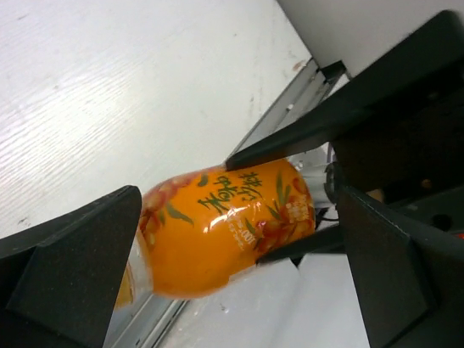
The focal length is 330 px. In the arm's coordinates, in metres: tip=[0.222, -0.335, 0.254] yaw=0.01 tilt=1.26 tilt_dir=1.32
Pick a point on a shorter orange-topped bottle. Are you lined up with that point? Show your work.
Shorter orange-topped bottle: at (209, 220)
Going straight down, the gripper lands at: (234, 193)
Gap right in the image ≈ -0.012 m
Gap up in the image ≈ -0.013 m
Image right, in the arm's axes = (cos(yaw), sin(yaw)) = (cos(0.01), sin(0.01)) = (1.000, 0.010)
Image up, in the arm's axes = (-sin(yaw), cos(yaw)) = (-0.010, 1.000)
Move = gap right × image right + gap up × image up = -0.012 × (1.000, 0.010) + (-0.013) × (-0.010, 1.000) = (-0.012, -0.013) m
Goal = tip + move = (0.222, -0.335) + (-0.012, -0.013) = (0.210, -0.348) m
Length of the move = √((-0.012)² + (-0.013)²) = 0.018 m
Lined up (within 0.02 m)? 0.018 < 0.02, so yes
